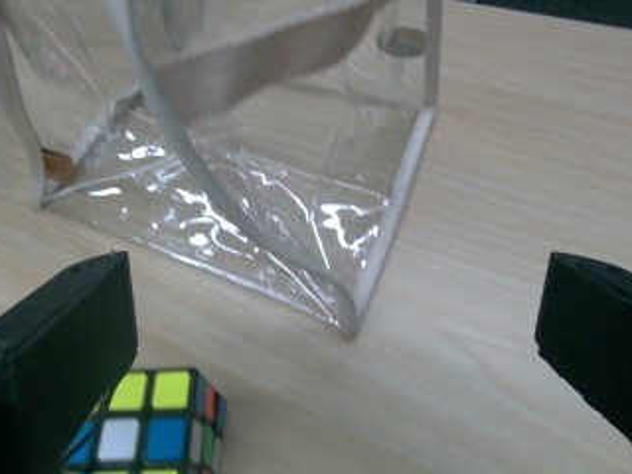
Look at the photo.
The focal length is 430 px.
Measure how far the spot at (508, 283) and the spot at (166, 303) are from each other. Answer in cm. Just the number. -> 20.3
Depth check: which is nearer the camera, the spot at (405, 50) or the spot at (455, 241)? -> spot at (455, 241)
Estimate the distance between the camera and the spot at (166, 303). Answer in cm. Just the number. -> 25.6
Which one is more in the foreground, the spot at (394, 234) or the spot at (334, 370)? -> spot at (334, 370)
